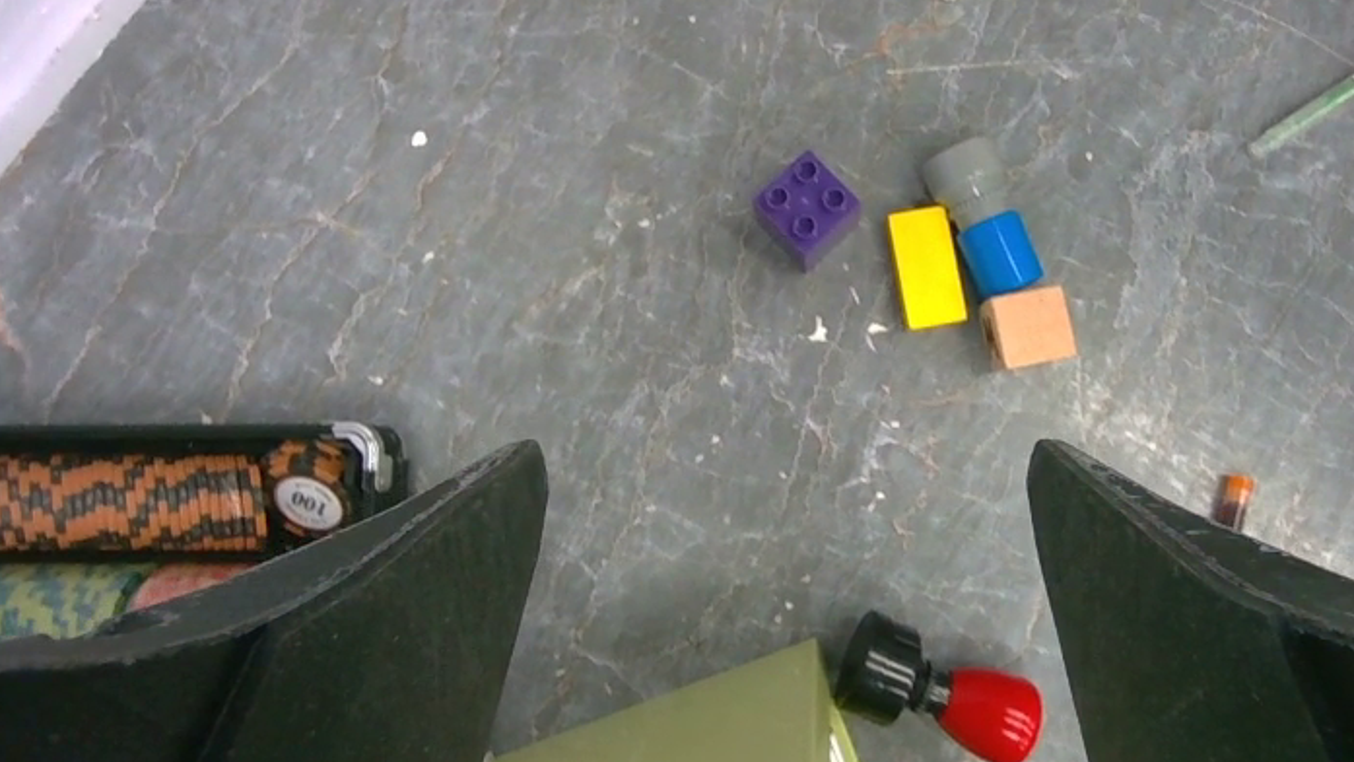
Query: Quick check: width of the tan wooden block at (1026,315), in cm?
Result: ~3.4 cm
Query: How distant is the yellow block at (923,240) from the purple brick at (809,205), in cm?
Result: ~5.5 cm
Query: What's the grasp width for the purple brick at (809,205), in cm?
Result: ~3.4 cm
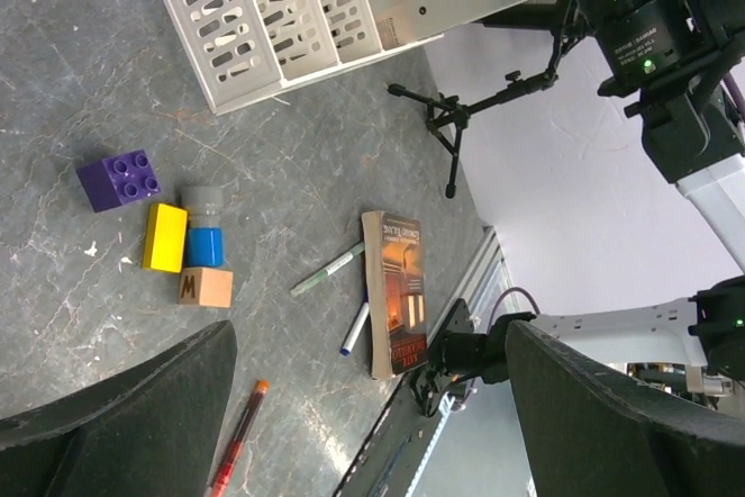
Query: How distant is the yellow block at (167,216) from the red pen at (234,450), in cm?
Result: ~20.5 cm
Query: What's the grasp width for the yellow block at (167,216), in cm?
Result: ~2.6 cm
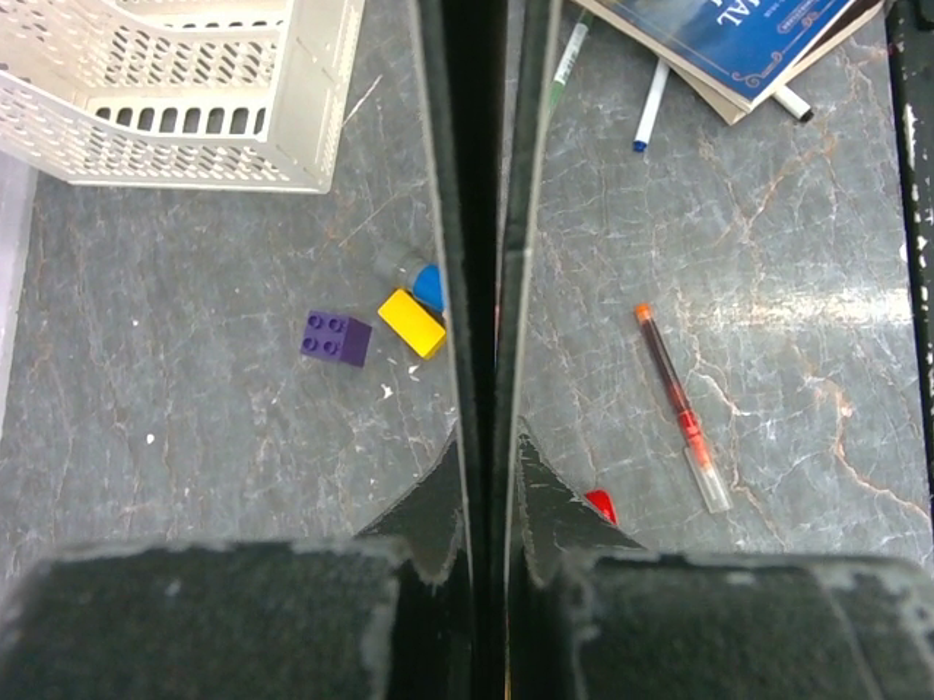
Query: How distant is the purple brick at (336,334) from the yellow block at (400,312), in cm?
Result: ~4.8 cm
